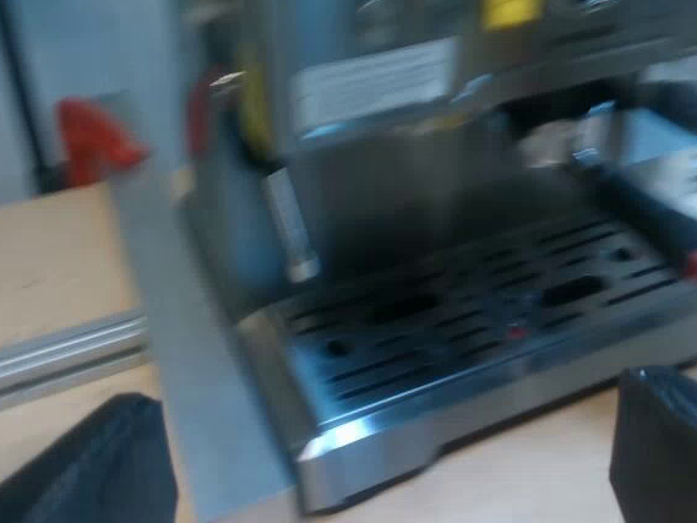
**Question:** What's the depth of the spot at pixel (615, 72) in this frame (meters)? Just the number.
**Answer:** 0.371

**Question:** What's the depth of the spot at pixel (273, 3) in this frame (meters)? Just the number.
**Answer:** 0.276

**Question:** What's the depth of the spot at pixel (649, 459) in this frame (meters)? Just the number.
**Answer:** 0.103

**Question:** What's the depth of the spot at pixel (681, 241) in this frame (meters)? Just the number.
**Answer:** 0.375

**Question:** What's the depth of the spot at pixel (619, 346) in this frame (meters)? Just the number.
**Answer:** 0.467

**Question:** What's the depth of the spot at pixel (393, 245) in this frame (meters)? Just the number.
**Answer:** 0.523

